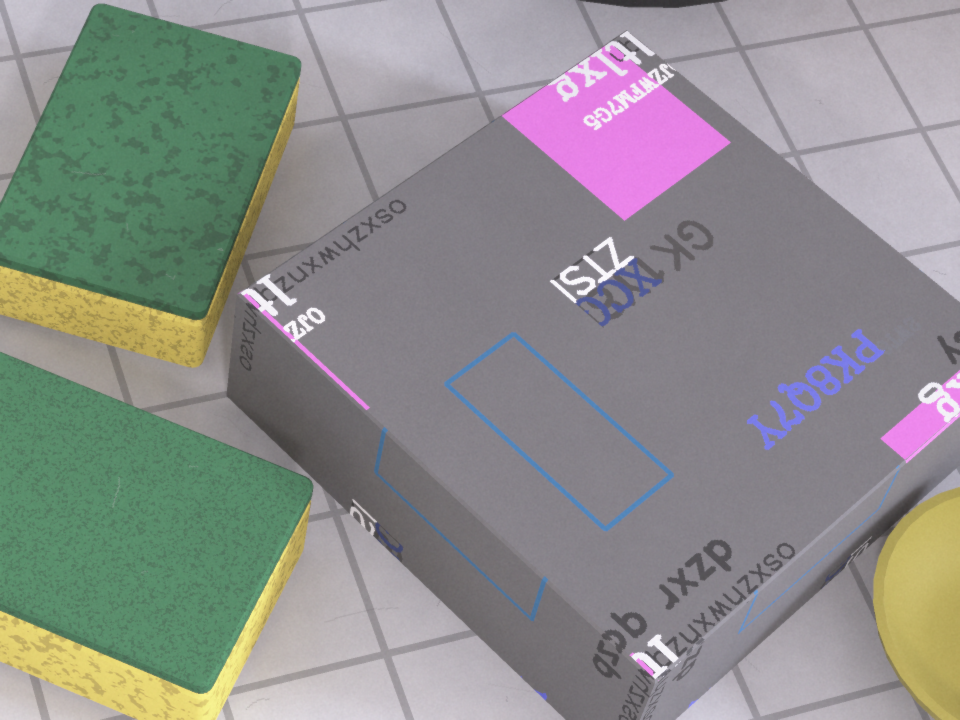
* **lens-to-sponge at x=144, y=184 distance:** 0.732 meters
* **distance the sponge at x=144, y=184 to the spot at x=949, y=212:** 0.265 meters
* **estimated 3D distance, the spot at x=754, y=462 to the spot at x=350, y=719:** 0.131 meters
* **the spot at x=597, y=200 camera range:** 0.725 meters
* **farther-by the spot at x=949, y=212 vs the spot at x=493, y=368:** 0.126 meters
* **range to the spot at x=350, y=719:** 0.675 meters
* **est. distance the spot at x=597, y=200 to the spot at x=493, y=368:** 0.070 meters
